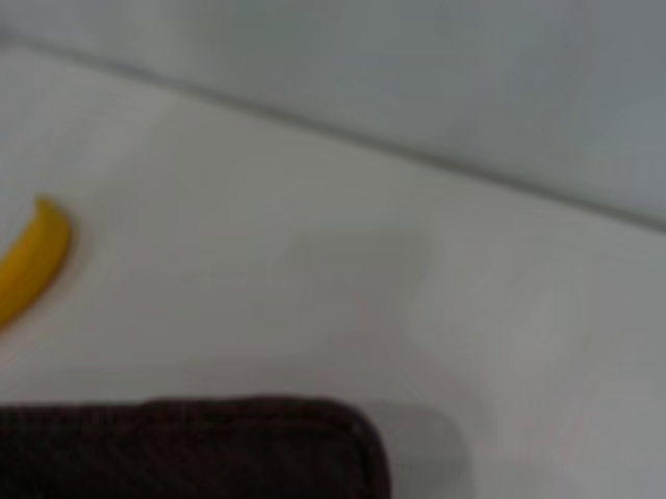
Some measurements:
Prompt: the depth at point (457, 124)?
Response: 16.1 in

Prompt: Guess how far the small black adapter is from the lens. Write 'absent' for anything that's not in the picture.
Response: absent

